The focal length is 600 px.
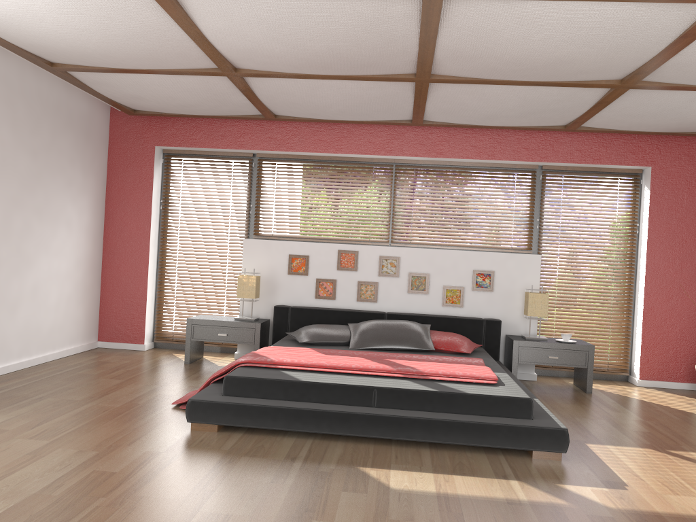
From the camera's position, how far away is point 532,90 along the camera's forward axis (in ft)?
14.4

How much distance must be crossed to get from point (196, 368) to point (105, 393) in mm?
1185

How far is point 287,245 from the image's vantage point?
5.96m

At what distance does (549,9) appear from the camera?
3.01m

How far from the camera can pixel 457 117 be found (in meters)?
5.25

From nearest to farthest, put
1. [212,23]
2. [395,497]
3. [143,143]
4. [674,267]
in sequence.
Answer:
[395,497], [212,23], [674,267], [143,143]

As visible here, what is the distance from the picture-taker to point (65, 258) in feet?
18.2

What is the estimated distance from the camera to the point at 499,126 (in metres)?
5.59

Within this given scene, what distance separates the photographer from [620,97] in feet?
14.8

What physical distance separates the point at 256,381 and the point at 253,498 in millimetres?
1088

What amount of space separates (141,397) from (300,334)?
1.44m

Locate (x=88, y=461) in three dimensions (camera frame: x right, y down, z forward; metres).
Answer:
(-1.27, 0.98, 2.95)

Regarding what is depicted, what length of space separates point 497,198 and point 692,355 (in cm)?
236

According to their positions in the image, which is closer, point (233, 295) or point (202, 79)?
point (202, 79)

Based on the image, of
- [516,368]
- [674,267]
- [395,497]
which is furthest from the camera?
[674,267]

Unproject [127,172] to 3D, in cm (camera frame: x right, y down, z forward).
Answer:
(-227, -91, 620)

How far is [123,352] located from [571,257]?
15.0 feet

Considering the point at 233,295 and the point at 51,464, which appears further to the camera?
the point at 233,295

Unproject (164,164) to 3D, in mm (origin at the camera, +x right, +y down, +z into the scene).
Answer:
(-1948, -1026, 6385)

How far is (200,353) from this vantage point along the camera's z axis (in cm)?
590

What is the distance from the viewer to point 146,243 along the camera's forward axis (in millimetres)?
6184

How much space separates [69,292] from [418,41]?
400 centimetres
